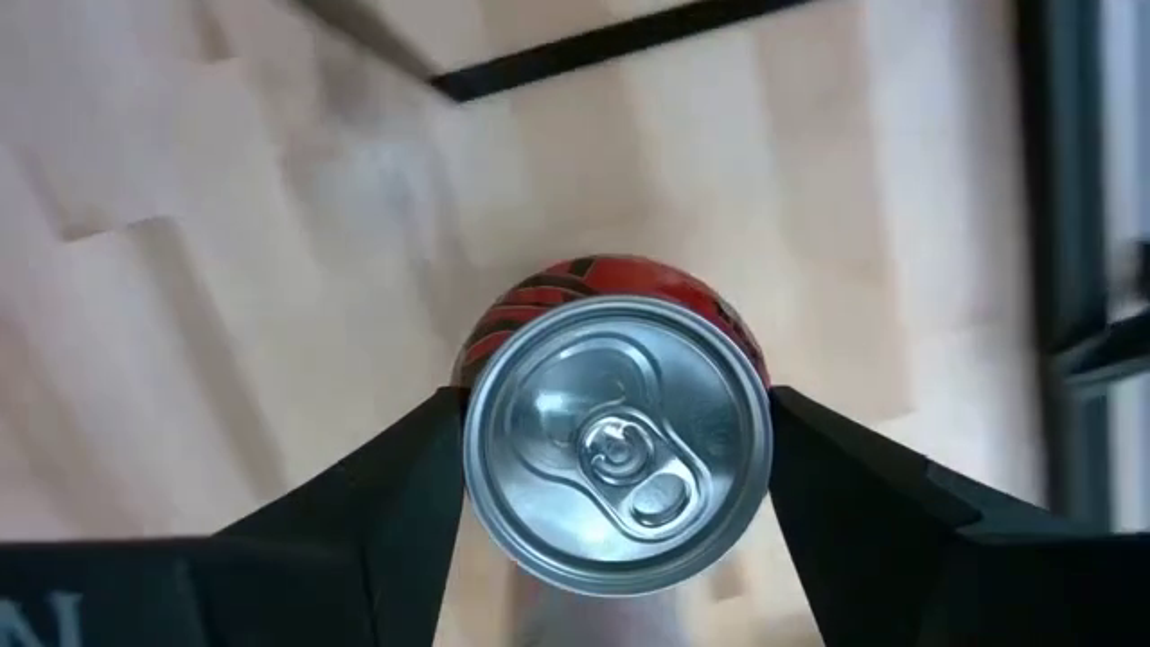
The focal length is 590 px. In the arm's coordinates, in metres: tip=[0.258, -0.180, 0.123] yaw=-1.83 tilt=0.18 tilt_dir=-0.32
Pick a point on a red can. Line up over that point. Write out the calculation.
Red can: at (617, 446)
Spot straight below the gripper: (628, 419)
Error right in the picture ≈ -0.002 m
Error up in the picture ≈ -0.003 m
Picture right, in the arm's axes = (cos(yaw), sin(yaw)) = (cos(-1.83), sin(-1.83)) = (-0.256, -0.967)
Picture up, in the arm's axes = (-sin(yaw), cos(yaw)) = (0.967, -0.256)
Move = error right · picture right + error up · picture up = -0.002 · (-0.256, -0.967) + (-0.003) · (0.967, -0.256) = (-0.002, 0.003) m
Target = tip + move = (0.258, -0.180) + (-0.002, 0.003) = (0.256, -0.177) m
Distance to move = √((-0.002)² + 0.003²) = 0.004 m
Lined up to begin with (within 0.02 m)? 0.004 < 0.02, so yes
